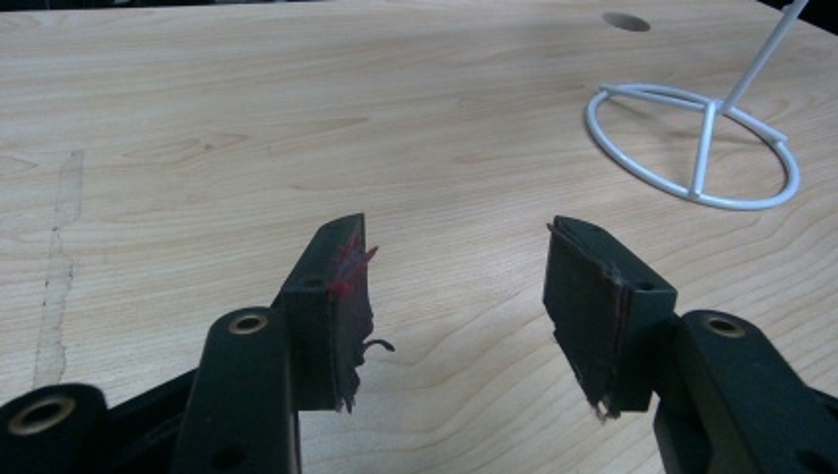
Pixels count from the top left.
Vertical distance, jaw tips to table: 6.8 cm
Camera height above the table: 15.0 cm
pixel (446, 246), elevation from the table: 0.0 cm
